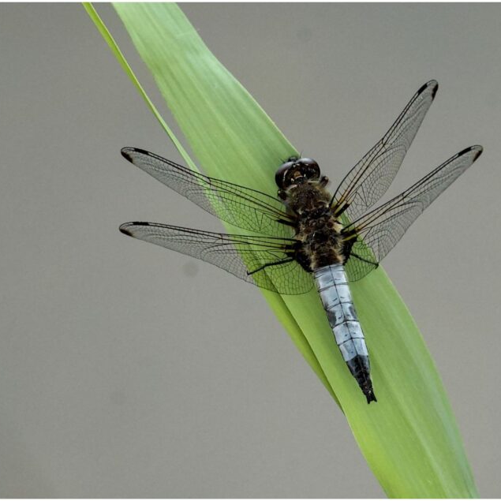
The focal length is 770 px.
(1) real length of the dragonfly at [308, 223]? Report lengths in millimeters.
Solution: 63 millimeters
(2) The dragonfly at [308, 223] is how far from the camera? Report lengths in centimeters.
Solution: 13.2 centimeters
